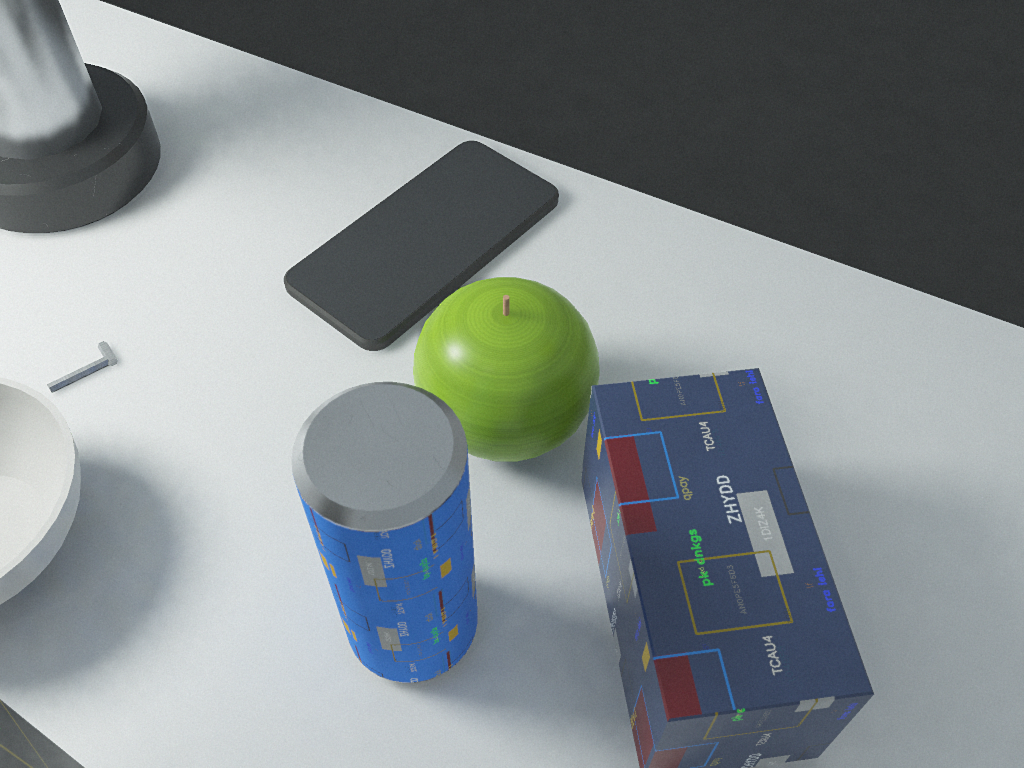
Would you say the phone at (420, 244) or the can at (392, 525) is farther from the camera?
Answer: the phone
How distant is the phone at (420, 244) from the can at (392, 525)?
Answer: 26.2 cm
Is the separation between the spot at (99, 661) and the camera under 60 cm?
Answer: yep
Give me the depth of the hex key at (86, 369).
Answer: 47.4 cm
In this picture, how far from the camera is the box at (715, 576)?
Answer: 33.7 cm
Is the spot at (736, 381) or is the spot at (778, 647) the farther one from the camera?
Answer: the spot at (736, 381)
